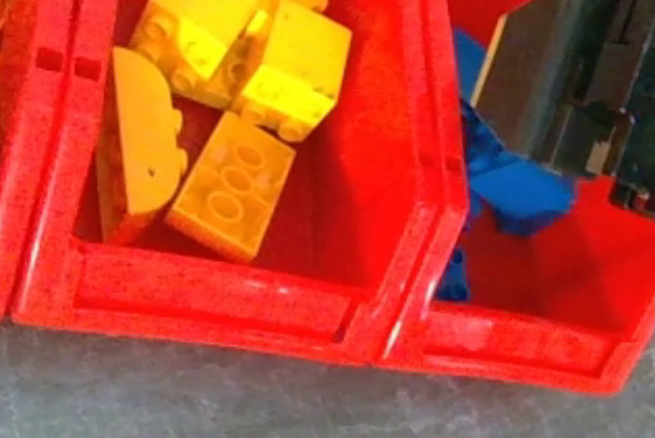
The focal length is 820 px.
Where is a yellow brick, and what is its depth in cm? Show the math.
Position in the image: (226, 200)
Edges: (195, 166), (272, 209)
Size in pixels = sqrt((272 - 195)**2 + (209 - 166)**2) = 88 px
Physical size ~ 3.1 cm
Depth = focal length * physical size / size in pixels = 820 * 3.1 / 88 = 28.9 cm
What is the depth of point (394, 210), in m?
0.277
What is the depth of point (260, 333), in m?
0.268
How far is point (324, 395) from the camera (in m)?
0.310
